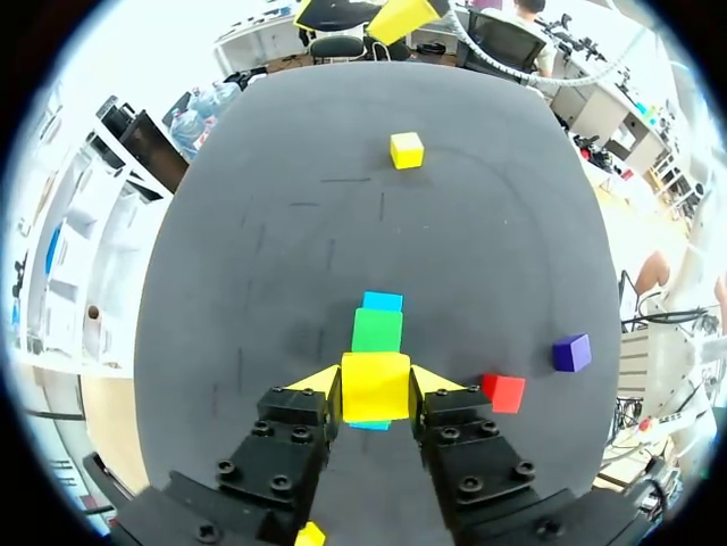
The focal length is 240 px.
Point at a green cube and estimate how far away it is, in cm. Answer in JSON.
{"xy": [377, 329], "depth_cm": 14.8}
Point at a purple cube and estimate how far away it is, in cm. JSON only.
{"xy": [571, 352], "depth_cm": 16.0}
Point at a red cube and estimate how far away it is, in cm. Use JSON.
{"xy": [503, 389], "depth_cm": 15.7}
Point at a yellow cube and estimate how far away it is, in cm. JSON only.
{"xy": [407, 148], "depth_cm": 22.9}
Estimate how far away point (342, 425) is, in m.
0.182
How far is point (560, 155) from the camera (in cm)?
27.0
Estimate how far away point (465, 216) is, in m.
0.237
